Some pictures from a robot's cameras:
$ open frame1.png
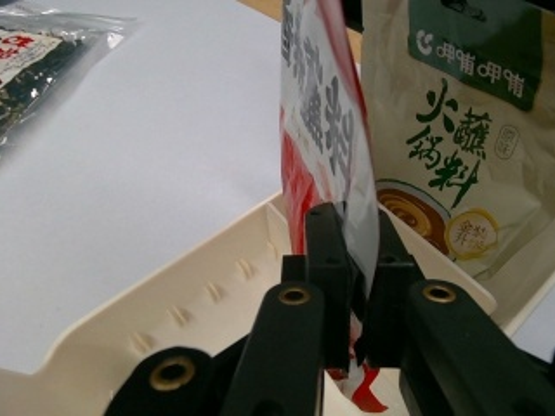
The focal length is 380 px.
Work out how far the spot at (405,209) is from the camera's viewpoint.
8.7 inches.
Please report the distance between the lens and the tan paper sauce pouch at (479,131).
6.8 inches.
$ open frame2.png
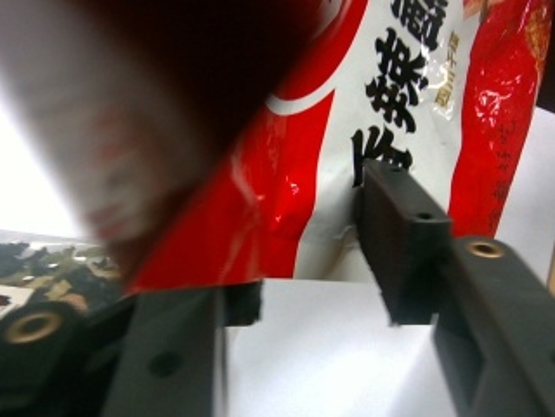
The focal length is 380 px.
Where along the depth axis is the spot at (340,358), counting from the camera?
7.1 inches.
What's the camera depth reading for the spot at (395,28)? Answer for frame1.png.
7.3 inches.
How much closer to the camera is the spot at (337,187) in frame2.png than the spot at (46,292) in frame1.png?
7.2 inches.
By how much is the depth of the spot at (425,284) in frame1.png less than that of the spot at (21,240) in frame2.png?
4.6 inches.
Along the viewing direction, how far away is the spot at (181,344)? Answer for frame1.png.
9.3 inches.
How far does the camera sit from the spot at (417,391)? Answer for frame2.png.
6.8 inches.
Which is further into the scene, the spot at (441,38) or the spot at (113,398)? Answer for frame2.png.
The spot at (441,38).
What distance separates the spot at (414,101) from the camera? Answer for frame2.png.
4.7 inches.
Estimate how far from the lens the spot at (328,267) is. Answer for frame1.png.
3.0 inches.
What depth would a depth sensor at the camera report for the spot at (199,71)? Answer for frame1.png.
16.4 inches.
